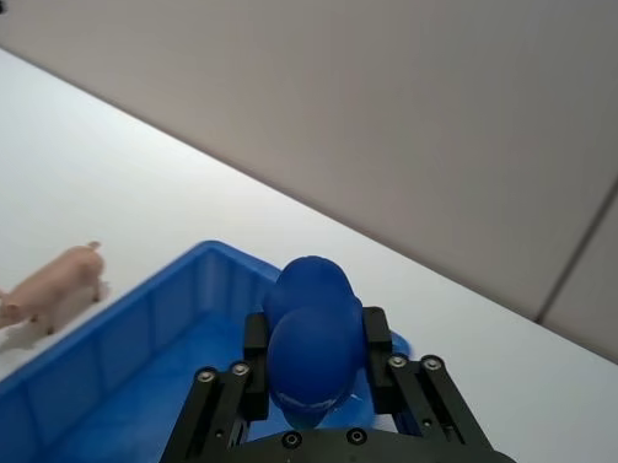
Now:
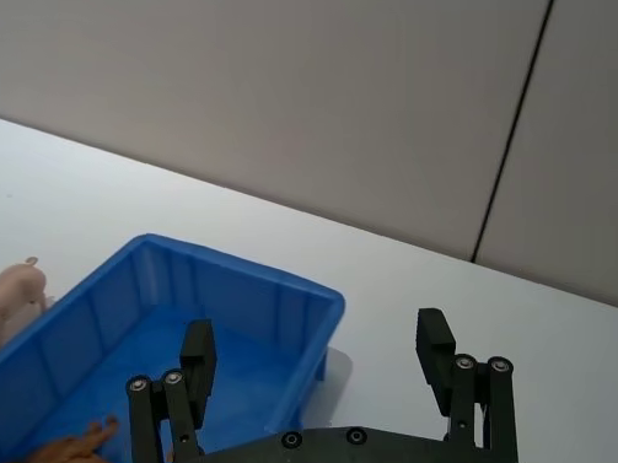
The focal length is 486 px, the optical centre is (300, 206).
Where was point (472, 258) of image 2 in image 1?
[537, 318]
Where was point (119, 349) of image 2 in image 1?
[168, 352]
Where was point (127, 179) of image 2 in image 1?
[195, 173]
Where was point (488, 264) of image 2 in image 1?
[551, 327]
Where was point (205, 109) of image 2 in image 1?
[285, 117]
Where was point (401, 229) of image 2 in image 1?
[467, 273]
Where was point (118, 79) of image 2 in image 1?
[203, 72]
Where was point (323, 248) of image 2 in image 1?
[383, 280]
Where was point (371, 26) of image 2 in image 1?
[477, 60]
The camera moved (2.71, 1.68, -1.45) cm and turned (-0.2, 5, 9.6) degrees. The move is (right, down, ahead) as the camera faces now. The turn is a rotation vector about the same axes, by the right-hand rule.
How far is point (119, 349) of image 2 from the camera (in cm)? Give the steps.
Match in image 1: (168, 352)
Lens distortion: small
With the camera's turn undone = (168, 352) rotated by (0.2, -5, -9.6) degrees = (149, 378)
Shift in x = 149 - 119 = 30 px
Pixels from centre = 149 - 300 = -151 px
Depth = (focal length * move right - pixels from centre * move ahead) / shift = (486 * 2.71 - (-151) * (-1.45)) / 30 = (1317.06 - 218.95) / 30 = 1098.11 / 30 = 36.6 cm
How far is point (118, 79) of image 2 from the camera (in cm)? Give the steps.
Match in image 1: (203, 72)
Lens distortion: small
With the camera's turn undone = (203, 72) rotated by (0.2, -5, -9.6) degrees = (136, 89)
Shift in x = 136 - 118 = 18 px
Pixels from centre = 136 - 300 = -164 px
Depth = (focal length * move right - pixels from centre * move ahead) / shift = (486 * 2.71 - (-164) * (-1.45)) / 18 = (1317.06 - 237.8) / 18 = 1079.26 / 18 = 60.0 cm
